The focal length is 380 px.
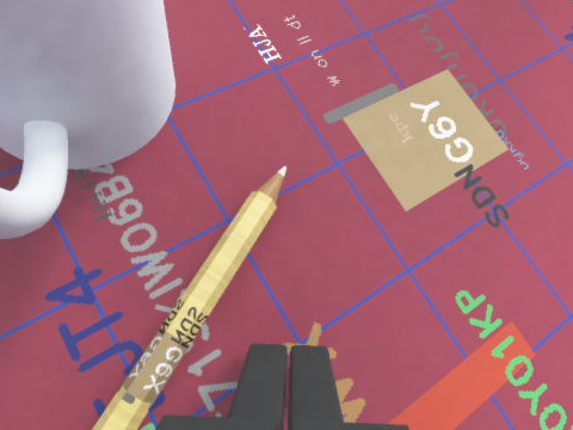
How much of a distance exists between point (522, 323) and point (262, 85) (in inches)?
5.26

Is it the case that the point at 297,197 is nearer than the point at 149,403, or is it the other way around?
the point at 149,403

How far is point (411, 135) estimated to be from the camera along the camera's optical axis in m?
0.157

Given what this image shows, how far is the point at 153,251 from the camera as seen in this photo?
0.406ft

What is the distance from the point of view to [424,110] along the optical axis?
0.531ft

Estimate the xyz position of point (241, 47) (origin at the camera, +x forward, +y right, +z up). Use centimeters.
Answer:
(15.5, -1.8, 6.8)

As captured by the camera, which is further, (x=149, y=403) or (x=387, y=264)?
(x=387, y=264)

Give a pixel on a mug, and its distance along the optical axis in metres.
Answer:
(36, 92), 0.090 metres

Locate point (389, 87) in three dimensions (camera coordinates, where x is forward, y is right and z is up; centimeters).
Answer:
(16.2, 4.4, 5.4)

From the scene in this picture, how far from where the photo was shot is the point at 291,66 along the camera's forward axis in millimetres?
156

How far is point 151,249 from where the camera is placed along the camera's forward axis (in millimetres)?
124

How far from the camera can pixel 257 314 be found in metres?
0.123

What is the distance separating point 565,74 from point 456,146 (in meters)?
0.080

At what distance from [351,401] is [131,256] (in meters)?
0.084

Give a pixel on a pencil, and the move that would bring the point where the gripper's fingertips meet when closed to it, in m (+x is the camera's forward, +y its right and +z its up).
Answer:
(190, 312), offset (-0.003, -0.029, 0.015)

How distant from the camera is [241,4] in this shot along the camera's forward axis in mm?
162

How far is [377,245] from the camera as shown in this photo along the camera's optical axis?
0.455 feet

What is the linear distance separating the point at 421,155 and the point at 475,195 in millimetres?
27
